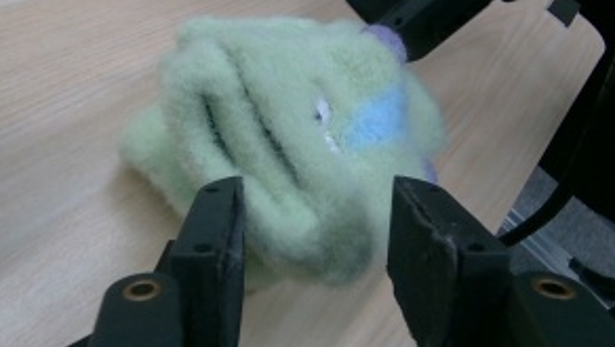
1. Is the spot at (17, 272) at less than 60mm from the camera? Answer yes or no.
No.
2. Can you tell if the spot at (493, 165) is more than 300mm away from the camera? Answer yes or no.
No.
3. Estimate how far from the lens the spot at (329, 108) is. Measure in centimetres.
About 11.4cm.
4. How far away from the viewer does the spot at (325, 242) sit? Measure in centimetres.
About 9.4cm.
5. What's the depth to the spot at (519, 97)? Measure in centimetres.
About 27.7cm.
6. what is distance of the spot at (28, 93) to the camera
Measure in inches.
About 5.7in.
